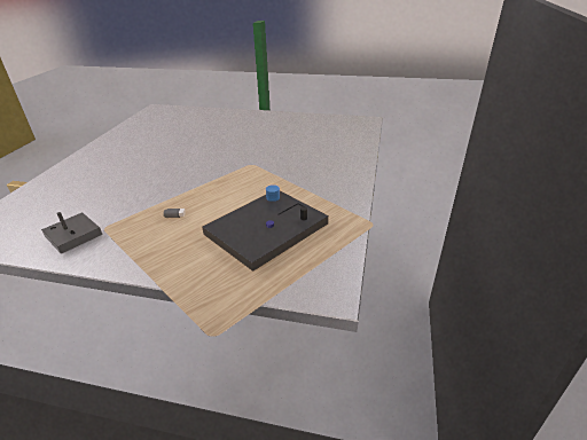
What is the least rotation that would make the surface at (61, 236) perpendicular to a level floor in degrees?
90
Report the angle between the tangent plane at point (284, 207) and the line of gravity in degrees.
85
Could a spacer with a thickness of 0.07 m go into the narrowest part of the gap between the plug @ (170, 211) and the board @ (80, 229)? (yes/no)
yes
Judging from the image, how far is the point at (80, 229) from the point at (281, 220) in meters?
0.42
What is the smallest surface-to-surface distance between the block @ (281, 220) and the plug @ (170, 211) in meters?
0.08
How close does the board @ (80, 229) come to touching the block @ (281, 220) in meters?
0.22
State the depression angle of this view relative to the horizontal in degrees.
35
